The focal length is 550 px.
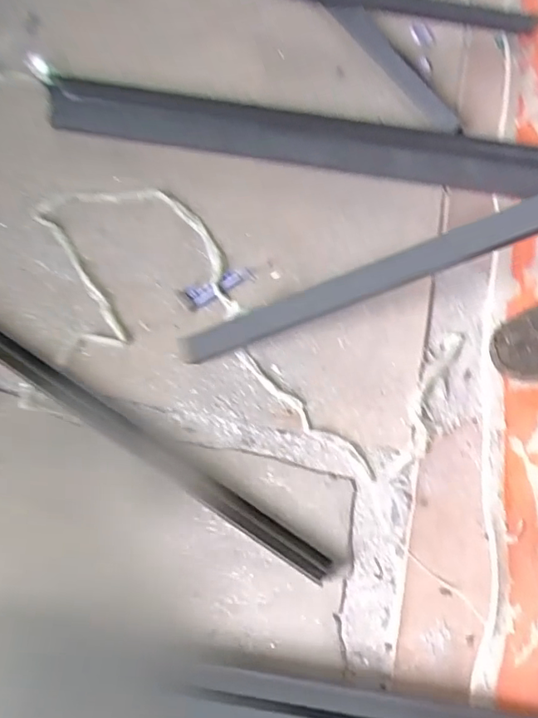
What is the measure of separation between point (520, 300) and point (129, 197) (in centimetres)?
55.7

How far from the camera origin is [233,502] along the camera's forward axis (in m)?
0.681

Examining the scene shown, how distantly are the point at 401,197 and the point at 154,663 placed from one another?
66.9cm

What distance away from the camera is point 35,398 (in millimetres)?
685

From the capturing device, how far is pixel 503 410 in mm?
712

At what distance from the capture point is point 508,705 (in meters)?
0.624

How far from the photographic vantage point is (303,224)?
75.9cm

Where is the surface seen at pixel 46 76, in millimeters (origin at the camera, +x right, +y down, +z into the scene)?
(-318, -403, 786)

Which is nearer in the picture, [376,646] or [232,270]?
[376,646]

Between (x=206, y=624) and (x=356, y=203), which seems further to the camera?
(x=356, y=203)

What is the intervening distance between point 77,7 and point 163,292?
1.296 ft

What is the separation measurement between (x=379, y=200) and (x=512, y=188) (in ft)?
0.599

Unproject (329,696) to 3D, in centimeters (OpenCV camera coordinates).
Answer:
(6.7, 37.6, 61.5)

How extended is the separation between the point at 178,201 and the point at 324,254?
0.214m

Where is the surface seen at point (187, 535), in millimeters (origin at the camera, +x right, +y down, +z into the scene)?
(-99, 214, 669)

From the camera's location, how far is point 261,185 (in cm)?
76.0

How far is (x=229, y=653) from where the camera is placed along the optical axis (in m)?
0.637

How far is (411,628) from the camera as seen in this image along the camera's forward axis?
0.656 meters

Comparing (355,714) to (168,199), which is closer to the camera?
(355,714)

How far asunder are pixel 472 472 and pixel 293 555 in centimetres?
24.9

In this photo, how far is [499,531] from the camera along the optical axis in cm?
67.0
